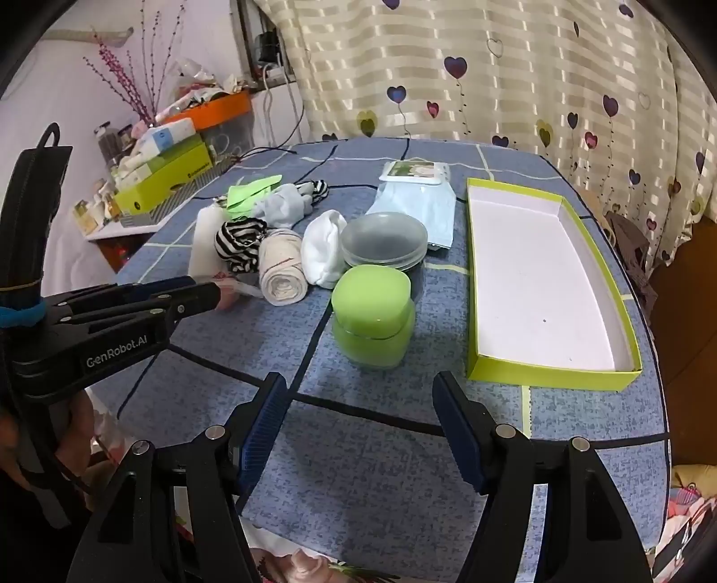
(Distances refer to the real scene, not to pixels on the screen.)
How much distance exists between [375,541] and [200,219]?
1.202ft

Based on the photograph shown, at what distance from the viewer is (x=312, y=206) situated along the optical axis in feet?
1.262

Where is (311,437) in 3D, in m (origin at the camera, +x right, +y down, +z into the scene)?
(-0.031, 0.089, 0.170)

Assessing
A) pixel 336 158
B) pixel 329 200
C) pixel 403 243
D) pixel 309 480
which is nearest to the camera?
pixel 309 480

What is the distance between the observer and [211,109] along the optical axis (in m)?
0.547

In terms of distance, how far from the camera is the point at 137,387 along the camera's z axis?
203 millimetres

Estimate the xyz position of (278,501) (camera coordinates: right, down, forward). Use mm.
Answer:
(-50, 125, 138)

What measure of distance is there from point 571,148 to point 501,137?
0.681 ft

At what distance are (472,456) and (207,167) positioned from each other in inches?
34.85

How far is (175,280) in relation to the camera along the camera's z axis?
174 mm

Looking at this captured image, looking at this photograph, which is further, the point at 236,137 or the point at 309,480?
the point at 236,137

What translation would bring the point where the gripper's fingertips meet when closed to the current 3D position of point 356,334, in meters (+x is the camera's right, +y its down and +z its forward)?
(-0.002, -0.018, 0.042)

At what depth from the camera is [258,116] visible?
2.351 feet

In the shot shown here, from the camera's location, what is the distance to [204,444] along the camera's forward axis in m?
0.065

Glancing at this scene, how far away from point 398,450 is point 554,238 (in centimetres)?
31.2

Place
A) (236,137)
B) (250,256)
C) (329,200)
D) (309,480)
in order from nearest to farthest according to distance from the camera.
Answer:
(309,480)
(250,256)
(329,200)
(236,137)

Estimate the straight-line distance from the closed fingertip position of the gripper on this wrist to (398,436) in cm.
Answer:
6.5

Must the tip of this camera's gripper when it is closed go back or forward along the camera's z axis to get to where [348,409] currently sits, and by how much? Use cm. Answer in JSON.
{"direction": "forward", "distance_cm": 5.2}

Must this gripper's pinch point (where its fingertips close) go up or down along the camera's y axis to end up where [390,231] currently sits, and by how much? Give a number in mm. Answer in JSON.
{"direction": "up", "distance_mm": 98}

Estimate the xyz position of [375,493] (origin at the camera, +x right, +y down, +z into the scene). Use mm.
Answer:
(11, 115, 139)

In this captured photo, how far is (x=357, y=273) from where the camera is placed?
0.609 feet

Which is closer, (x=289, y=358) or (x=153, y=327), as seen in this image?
(x=153, y=327)

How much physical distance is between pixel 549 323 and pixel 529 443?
18.4cm

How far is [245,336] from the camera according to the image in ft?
0.770

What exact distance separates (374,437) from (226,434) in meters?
0.117

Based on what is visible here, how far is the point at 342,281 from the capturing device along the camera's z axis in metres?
0.182

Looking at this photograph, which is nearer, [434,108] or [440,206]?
[440,206]
